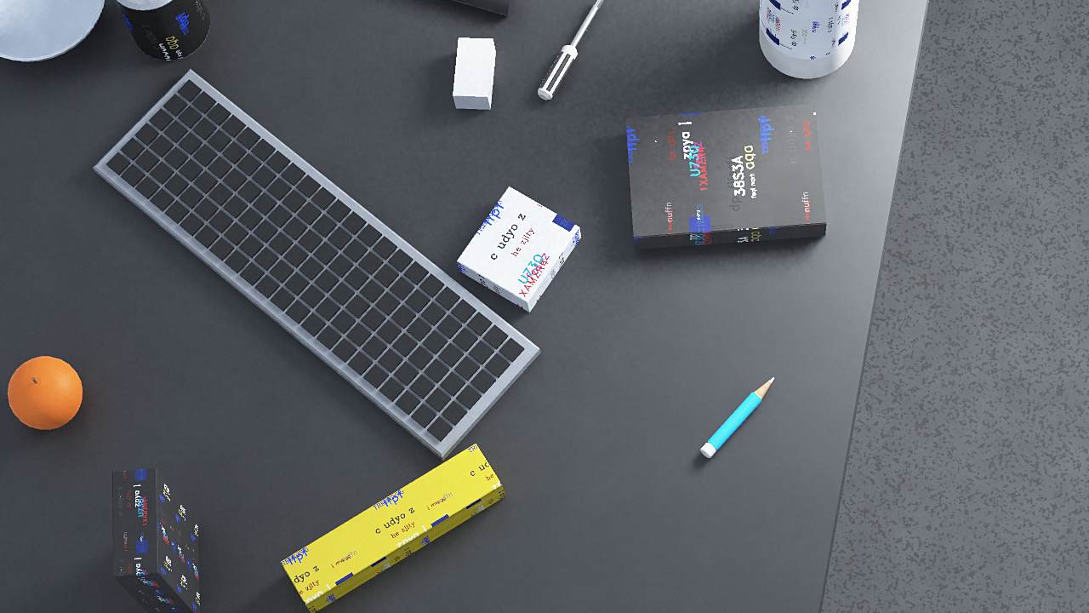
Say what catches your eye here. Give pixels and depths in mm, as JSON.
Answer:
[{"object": "keyboard", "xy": [318, 263], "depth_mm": 2165}, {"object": "marker", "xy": [735, 421], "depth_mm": 2091}]

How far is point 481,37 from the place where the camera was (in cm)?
225.2

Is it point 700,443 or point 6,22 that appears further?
point 6,22

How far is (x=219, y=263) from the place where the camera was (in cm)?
217.6

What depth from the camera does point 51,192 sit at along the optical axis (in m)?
2.228

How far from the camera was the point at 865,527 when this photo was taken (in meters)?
2.792

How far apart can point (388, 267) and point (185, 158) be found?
221 mm

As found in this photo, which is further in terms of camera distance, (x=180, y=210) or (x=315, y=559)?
(x=180, y=210)

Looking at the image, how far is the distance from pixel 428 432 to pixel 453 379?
5.3cm

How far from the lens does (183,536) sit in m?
2.036

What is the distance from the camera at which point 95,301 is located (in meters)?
2.186

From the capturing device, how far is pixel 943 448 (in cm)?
281.8

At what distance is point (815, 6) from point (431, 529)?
1.828 feet

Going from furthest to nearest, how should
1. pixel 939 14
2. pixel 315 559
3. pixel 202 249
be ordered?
1. pixel 939 14
2. pixel 202 249
3. pixel 315 559

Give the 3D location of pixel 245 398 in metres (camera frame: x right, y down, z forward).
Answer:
(-0.265, 0.081, 2.143)

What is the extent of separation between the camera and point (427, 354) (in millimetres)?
2127

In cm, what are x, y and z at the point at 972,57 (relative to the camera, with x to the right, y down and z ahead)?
(53.0, -30.8, 299.1)

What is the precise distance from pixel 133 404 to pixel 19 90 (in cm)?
33.8
